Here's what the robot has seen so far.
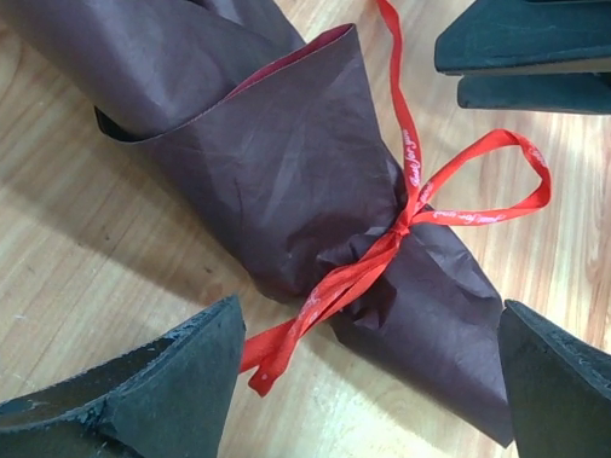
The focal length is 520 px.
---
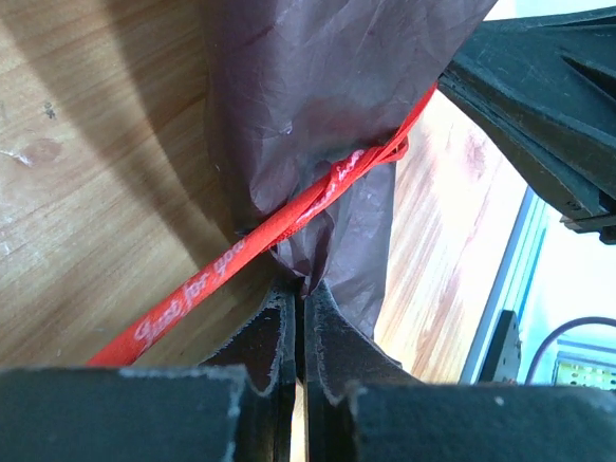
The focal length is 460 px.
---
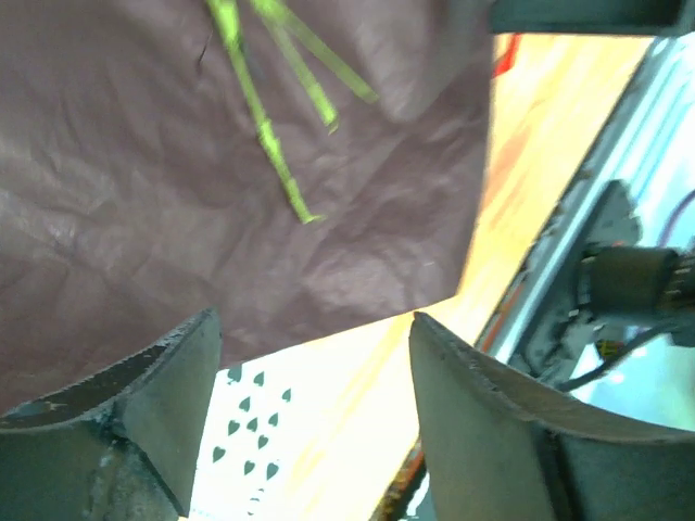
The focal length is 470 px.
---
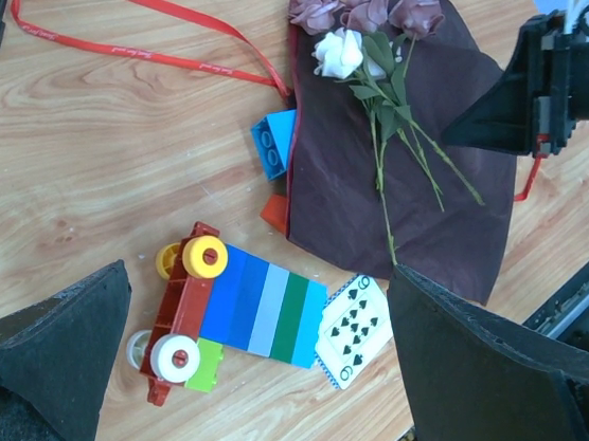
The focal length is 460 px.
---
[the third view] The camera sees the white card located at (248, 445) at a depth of 22.5 cm.
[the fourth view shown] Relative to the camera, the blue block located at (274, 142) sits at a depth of 36.6 cm.
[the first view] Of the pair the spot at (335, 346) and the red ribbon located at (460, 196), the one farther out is the red ribbon located at (460, 196).
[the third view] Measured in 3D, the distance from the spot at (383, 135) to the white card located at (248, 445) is 17.8 cm.
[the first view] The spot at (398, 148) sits 25.0 cm from the camera.
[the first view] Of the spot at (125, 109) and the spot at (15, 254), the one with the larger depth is the spot at (15, 254).
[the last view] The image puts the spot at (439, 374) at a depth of 10.9 cm.
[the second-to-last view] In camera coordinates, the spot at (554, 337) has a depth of 37.5 cm.
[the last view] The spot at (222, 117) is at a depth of 37.9 cm.
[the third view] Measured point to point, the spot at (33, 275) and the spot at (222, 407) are 10.6 cm apart.
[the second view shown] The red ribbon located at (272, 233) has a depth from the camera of 10.6 cm.
